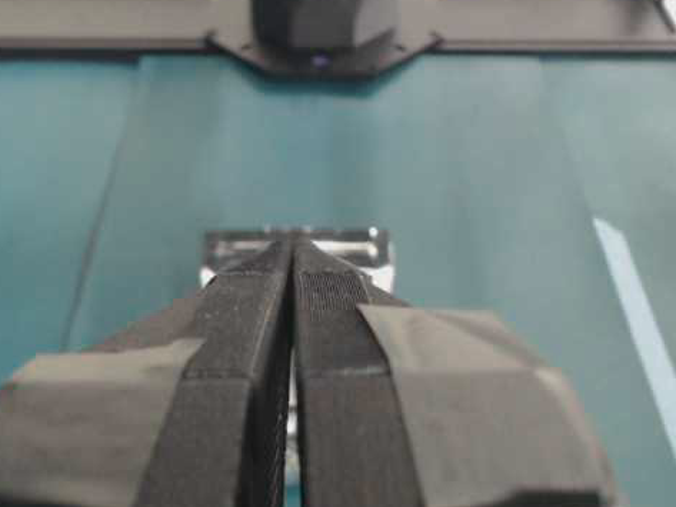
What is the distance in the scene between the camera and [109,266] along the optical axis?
533mm

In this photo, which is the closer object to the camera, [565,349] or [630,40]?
[565,349]

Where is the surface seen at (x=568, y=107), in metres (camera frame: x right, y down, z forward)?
(0.170, -0.108, 0.672)

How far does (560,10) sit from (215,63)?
31.0 centimetres

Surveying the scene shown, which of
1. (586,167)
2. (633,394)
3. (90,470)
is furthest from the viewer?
(586,167)

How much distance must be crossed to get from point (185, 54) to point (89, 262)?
0.251 m

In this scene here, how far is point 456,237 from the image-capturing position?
0.559 meters

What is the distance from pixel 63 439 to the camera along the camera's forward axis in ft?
0.225

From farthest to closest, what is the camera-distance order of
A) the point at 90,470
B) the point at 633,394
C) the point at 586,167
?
1. the point at 586,167
2. the point at 633,394
3. the point at 90,470

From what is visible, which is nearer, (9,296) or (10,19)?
(9,296)

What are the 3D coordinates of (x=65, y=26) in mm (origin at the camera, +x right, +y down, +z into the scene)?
(-232, -193, 762)

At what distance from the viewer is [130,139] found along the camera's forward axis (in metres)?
0.633

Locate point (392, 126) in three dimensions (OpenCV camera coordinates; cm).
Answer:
(3.9, -9.1, 65.0)

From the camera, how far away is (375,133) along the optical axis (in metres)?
0.643

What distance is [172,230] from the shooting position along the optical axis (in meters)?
0.559

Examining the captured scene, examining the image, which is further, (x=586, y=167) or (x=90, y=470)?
(x=586, y=167)

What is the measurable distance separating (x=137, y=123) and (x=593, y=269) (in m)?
0.330

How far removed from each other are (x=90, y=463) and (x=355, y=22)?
0.663 metres

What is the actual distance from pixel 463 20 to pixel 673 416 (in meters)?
0.428

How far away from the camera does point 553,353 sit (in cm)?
48.9

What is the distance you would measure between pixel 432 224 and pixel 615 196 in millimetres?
125

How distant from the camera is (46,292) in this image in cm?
51.9

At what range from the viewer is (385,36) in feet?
2.389
